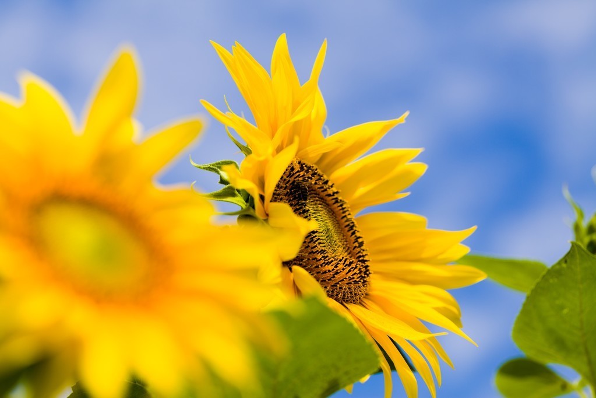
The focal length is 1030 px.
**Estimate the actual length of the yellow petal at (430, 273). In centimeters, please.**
7.1cm.

